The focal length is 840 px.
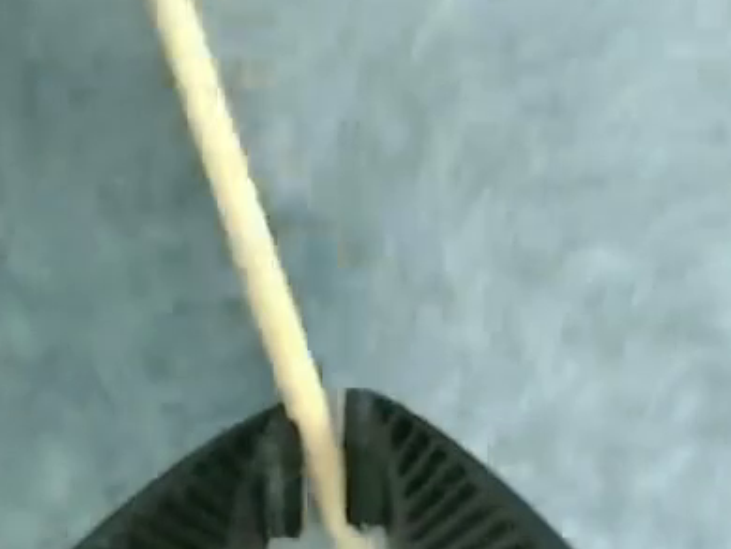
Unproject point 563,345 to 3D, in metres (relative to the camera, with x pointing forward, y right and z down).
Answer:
(0.145, 0.034, 0.012)

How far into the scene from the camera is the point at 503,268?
0.145 metres

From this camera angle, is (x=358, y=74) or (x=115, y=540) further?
(x=358, y=74)

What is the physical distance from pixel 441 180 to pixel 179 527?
0.073 meters

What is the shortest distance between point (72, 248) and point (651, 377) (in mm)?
104

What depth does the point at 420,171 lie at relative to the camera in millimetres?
147

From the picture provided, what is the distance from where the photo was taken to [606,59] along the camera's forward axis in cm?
14.3

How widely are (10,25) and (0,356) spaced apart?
60mm

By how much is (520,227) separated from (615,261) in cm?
1.7

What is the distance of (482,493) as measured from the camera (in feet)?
0.349

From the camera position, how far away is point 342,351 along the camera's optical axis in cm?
14.9

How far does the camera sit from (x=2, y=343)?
153 millimetres

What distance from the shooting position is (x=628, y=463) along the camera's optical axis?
0.144 m

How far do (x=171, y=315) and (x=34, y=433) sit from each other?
0.032 meters

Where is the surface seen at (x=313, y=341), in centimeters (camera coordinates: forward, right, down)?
(15.0, -0.9, 1.2)

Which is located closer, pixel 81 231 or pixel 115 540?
pixel 115 540

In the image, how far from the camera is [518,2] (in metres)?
0.145

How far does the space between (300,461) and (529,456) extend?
44mm

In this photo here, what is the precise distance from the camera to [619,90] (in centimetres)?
14.3

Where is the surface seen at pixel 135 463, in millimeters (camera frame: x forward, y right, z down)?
(151, -41, 34)

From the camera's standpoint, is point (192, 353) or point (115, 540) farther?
point (192, 353)
